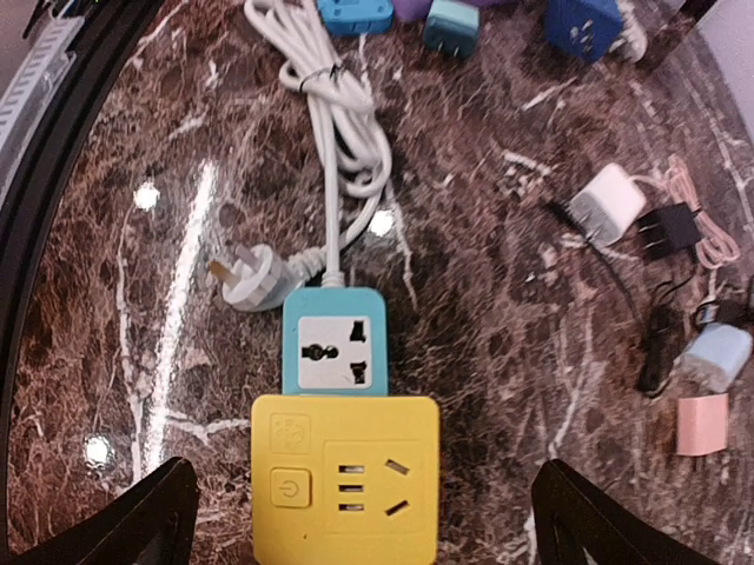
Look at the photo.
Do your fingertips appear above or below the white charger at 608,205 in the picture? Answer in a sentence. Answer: The fingertips appear below the white charger at 608,205 in the picture.
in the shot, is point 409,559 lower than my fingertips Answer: Yes.
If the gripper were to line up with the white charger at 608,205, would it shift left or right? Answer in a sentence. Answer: Pretty sure it's right.
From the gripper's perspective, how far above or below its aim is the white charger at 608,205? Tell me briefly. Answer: Looks like 3.4 cm up.
